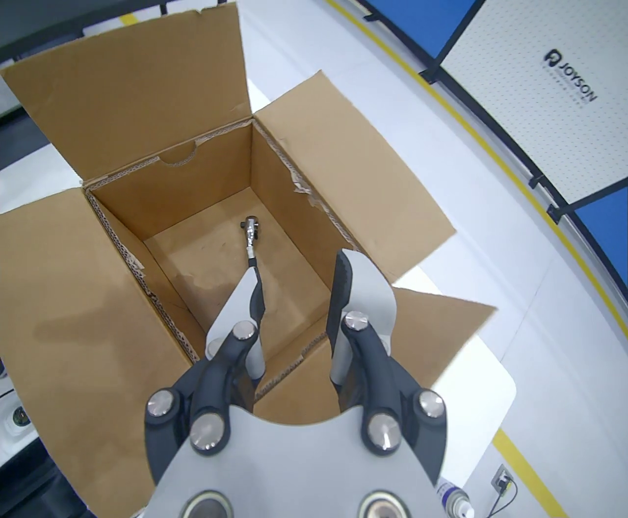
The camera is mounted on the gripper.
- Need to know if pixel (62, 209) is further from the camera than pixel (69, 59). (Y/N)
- Y.
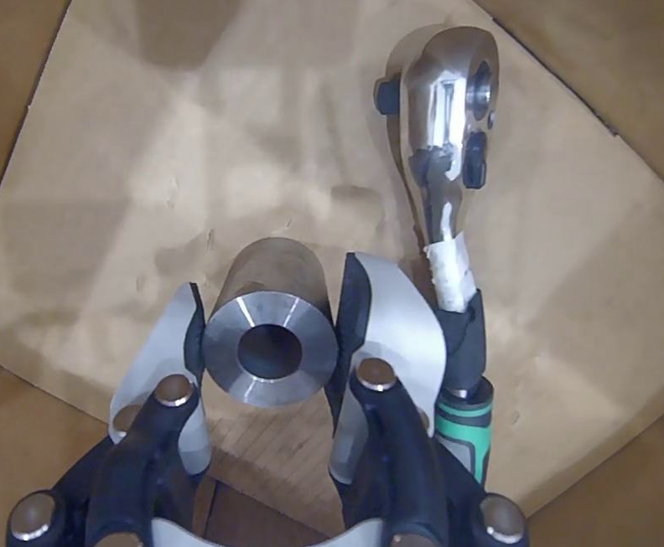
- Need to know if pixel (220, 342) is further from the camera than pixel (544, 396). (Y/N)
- N.
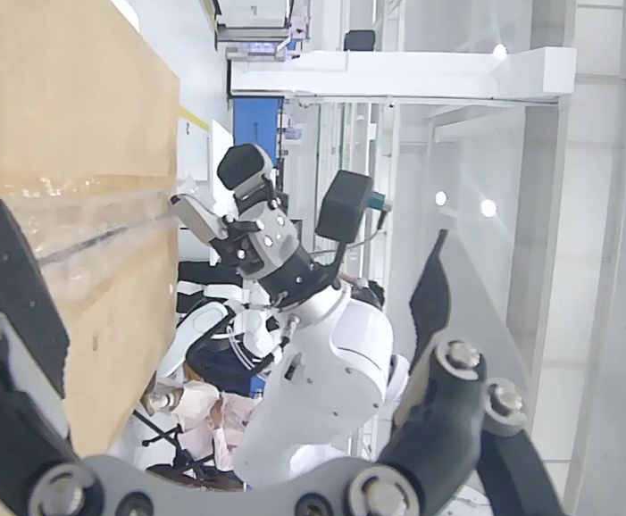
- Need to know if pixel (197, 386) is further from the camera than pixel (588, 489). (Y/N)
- N.
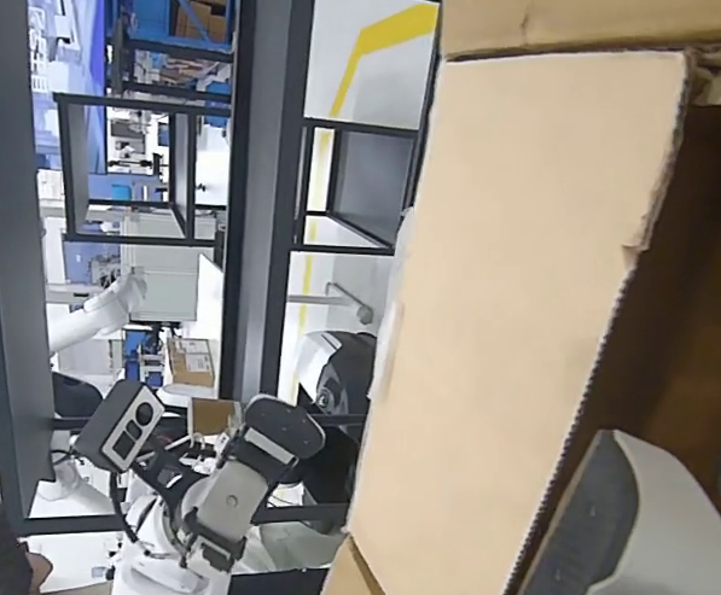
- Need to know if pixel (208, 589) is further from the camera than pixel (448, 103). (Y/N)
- Y.
